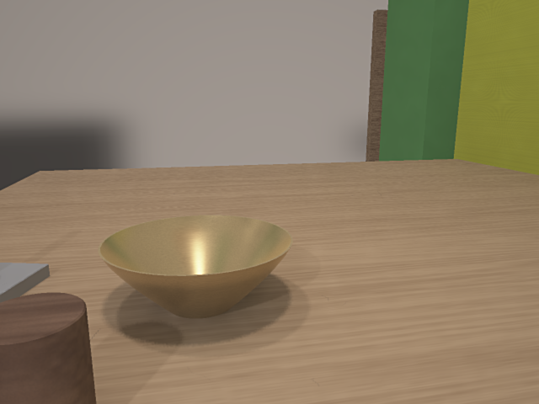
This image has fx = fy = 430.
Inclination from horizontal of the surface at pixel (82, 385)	90°
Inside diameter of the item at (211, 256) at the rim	4.1 inches
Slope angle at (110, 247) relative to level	59°
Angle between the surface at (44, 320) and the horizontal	0°
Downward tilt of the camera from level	13°
